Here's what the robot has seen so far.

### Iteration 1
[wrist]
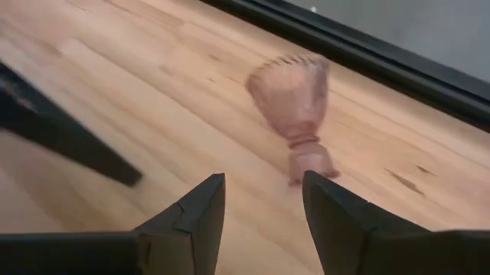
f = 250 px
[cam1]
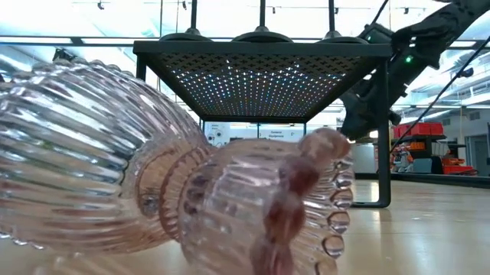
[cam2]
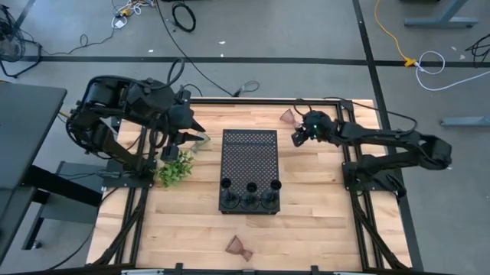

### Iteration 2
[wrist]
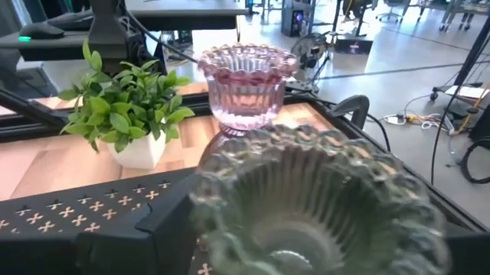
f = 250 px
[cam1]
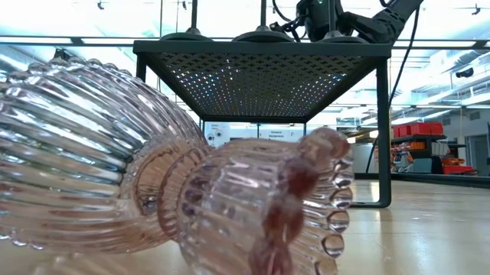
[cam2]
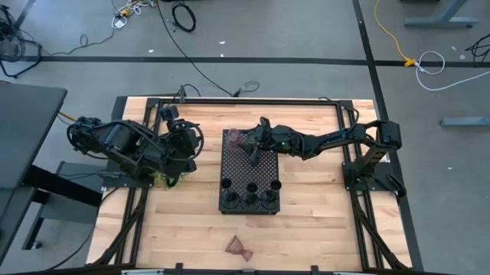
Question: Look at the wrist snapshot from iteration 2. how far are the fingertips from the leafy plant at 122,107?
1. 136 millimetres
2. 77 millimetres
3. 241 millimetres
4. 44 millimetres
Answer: 3

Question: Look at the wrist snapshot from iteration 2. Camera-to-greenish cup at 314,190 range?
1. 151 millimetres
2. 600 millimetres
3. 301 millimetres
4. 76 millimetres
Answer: 4

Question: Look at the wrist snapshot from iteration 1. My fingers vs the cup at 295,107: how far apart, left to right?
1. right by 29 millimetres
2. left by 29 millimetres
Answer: 1

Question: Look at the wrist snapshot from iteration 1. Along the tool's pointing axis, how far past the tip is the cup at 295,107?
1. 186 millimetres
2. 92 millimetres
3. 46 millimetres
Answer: 2

